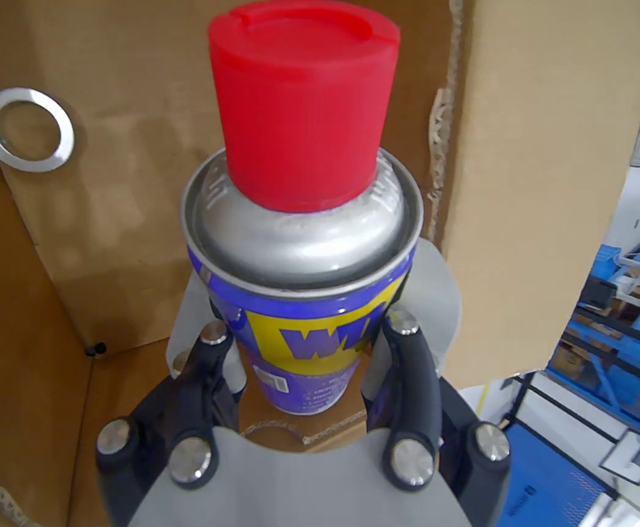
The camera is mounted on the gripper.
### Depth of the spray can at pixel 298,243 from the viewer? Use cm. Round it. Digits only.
6

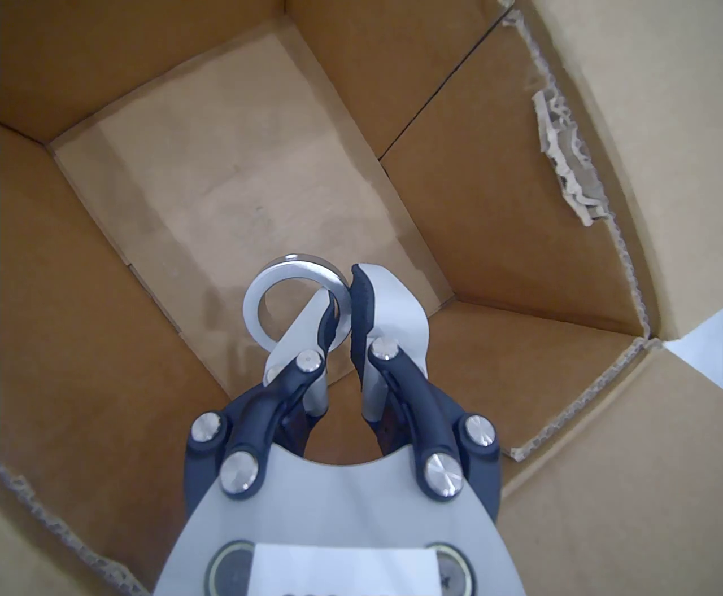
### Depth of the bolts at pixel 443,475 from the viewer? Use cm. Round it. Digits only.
5

